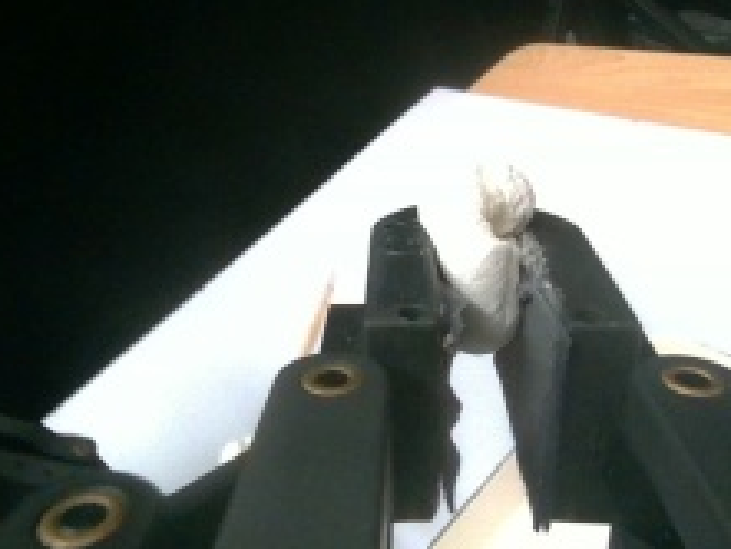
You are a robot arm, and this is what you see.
[request] Find the distance between pixel (683, 206) and the camera. [m] Digits only.
[reply] 0.356
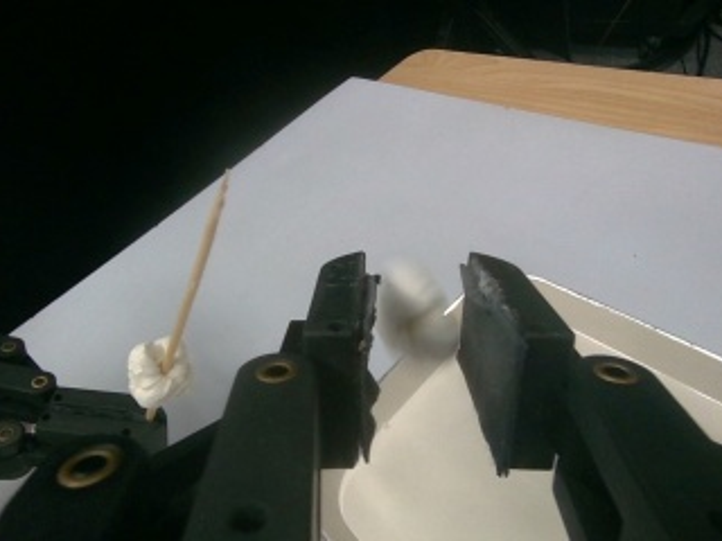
[request] Find the distance between pixel (551, 125) and the camera. [m] Digits only.
[reply] 0.340
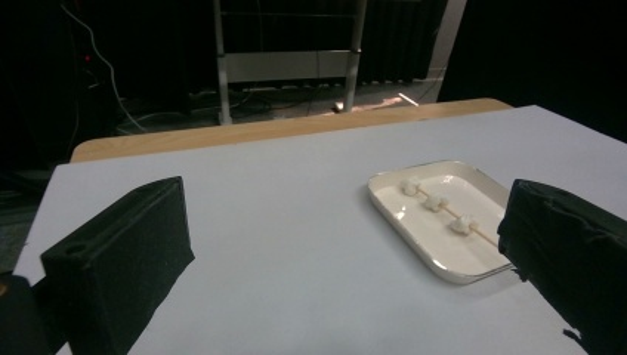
[request] Find the distance between pixel (150, 102) and the camera. [m] Digits only.
[reply] 1.669
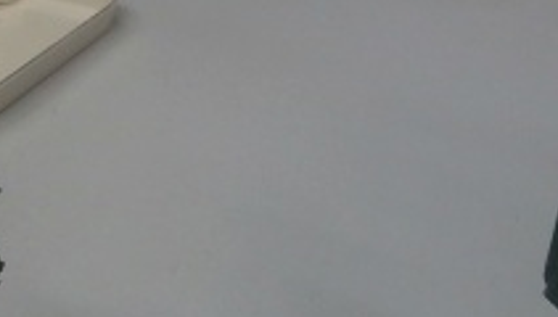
[request] Find the distance between pixel (424, 117) and the camera. [m] Digits only.
[reply] 0.278
